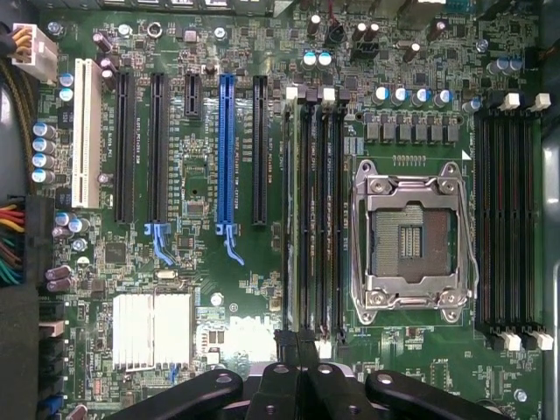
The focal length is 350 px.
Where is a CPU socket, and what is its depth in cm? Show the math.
Location: (413, 262)
Edges: (412, 176), (414, 308)
Size in the image = sqrt((414 - 412)^2 + (308 - 176)^2) = 132 px
True size ≈ 8.3 cm
Distance = focal length * true size / size in the image = 350 * 8.3 / 132 = 22.0 cm
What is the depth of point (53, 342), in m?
0.199
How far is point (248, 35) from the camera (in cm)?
21.7
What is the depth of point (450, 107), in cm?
22.4
